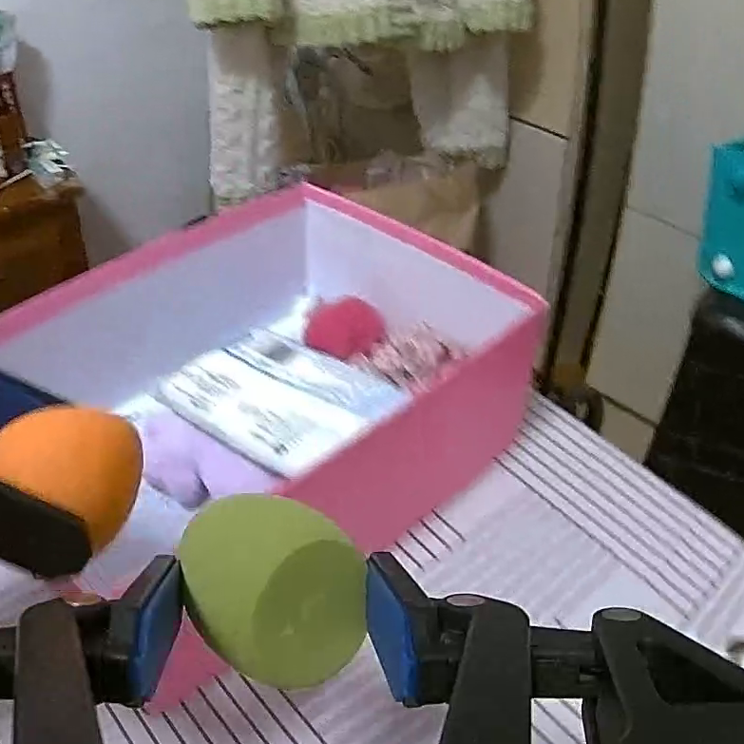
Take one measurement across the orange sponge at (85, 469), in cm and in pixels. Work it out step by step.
True span ≈ 3.6 cm
Endpoints: (17, 419), (133, 504)
Apparent span = sqrt((133 - 17)^2 + (504 - 419)^2) = 144 px
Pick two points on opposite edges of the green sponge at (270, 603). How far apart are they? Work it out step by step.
True span ≈ 4.1 cm
Endpoints: (270, 495), (270, 687)
Apparent span = 687 - 495 = 192 px
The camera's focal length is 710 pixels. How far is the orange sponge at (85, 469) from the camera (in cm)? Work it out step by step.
Depth = focal length * true span / apparent span = 710 * 3.6 / 144 = 17.8 cm
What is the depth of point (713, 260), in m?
0.774
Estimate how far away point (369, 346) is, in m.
0.453
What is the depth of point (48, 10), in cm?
127.8
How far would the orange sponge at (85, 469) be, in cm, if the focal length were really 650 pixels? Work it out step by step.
Depth = focal length * true span / apparent span = 650 * 3.6 / 144 = 16.2 cm
